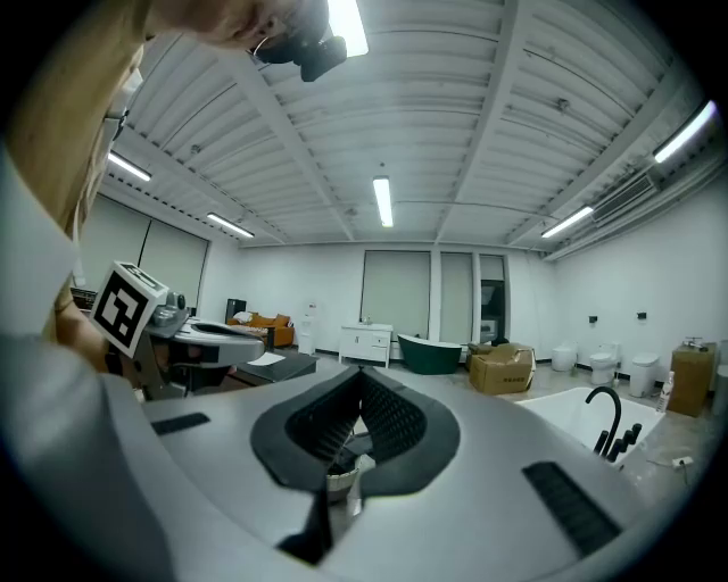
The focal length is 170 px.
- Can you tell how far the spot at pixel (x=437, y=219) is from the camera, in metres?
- about 3.07 meters
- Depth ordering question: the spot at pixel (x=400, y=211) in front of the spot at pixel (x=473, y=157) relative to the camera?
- no
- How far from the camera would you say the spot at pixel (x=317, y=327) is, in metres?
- about 3.95 meters
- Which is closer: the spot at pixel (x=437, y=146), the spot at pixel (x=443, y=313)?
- the spot at pixel (x=437, y=146)
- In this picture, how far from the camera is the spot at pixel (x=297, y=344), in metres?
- about 3.97 meters
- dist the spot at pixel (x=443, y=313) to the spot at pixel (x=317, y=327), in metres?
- about 2.91 meters
